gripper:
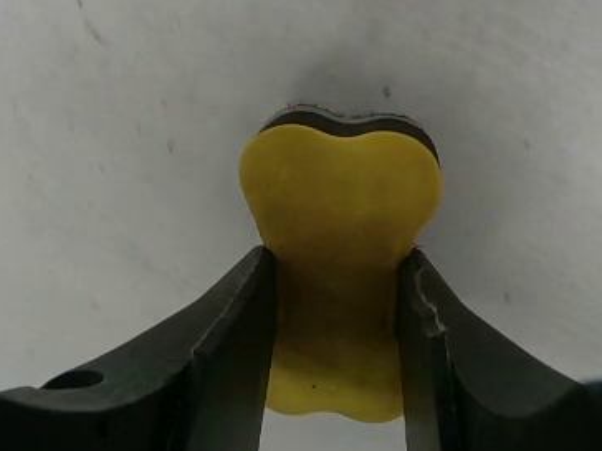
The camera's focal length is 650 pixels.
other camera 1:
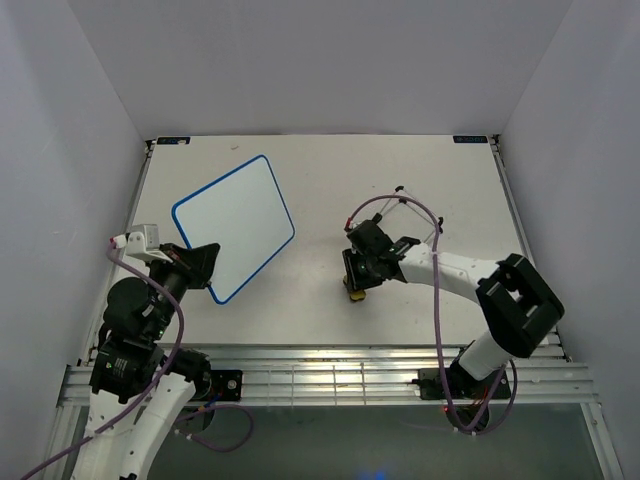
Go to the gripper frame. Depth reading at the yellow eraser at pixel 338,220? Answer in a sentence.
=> The distance from the camera to the yellow eraser at pixel 338,220 is 5.1 inches.
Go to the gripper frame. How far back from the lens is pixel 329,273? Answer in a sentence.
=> Along the camera's viewing axis, pixel 329,273 is 5.4 inches out.
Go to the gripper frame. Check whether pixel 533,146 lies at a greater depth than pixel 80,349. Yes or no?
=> No
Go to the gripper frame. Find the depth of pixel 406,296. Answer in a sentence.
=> Pixel 406,296 has a depth from the camera of 5.0 inches.
